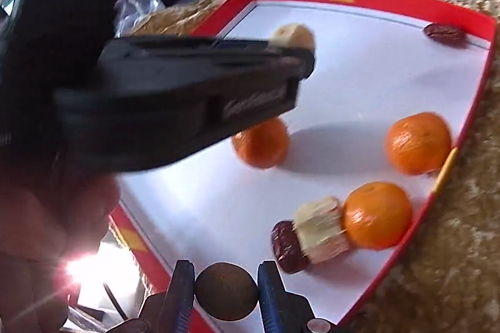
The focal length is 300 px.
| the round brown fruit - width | 25mm |
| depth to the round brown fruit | 109mm |
